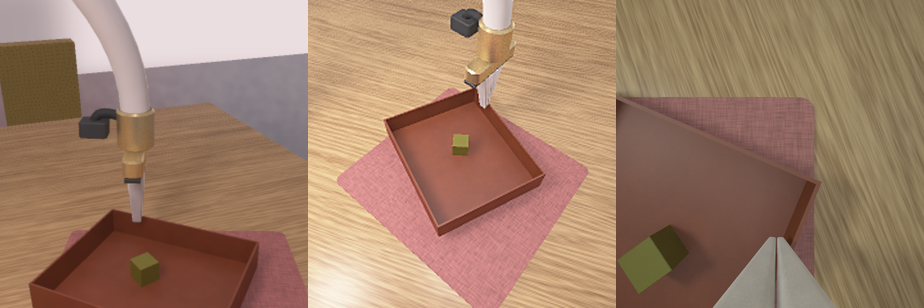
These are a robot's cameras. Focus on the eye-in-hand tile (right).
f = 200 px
**Question:** sideways offset the block vs gripper
(Unit: centimeters) No need to be exact. Digits only. Positive means right.
**Answer:** -9

